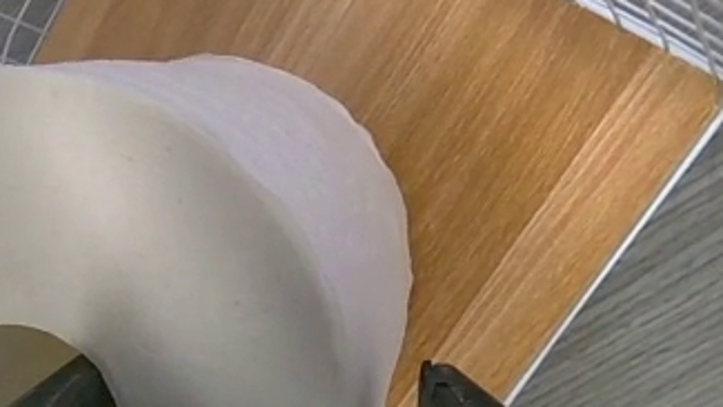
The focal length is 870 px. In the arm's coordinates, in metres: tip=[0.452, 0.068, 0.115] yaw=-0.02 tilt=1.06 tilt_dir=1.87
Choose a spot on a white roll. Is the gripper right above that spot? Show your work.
White roll: at (183, 216)
Going straight down, the gripper lands at: (267, 386)
Gap right in the image ~ 0.005 m (as if seen from straight overhead; perspective puts the point's pixel left of the landing spot)
Gap up in the image ~ 0.024 m
Image right, in the arm's axes = (cos(yaw), sin(yaw)) = (cos(-0.02), sin(-0.02)) = (1.000, -0.020)
Image up, in the arm's axes = (-sin(yaw), cos(yaw)) = (0.020, 1.000)
Move = gap right * image right + gap up * image up = 0.005 * (1.000, -0.020) + 0.024 * (0.020, 1.000) = (0.005, 0.024) m
Goal = tip + move = (0.452, 0.068) + (0.005, 0.024) = (0.457, 0.092) m
Distance to move = sqrt(0.005**2 + 0.024**2) = 0.025 m
Lined up (within 0.02 m)? 0.025 >= 0.02, so no
